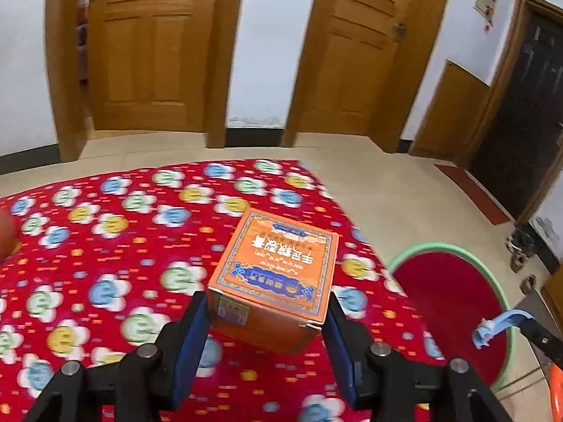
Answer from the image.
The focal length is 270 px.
Q1. Which way does the bin at pixel (445, 297) travel if it's shoved inward, toward the photo's middle, left or right?
A1. left

Q2. Say someone nudges the bin at pixel (445, 297) straight toward the middle of the picture. Would it slide left or right?
A2. left

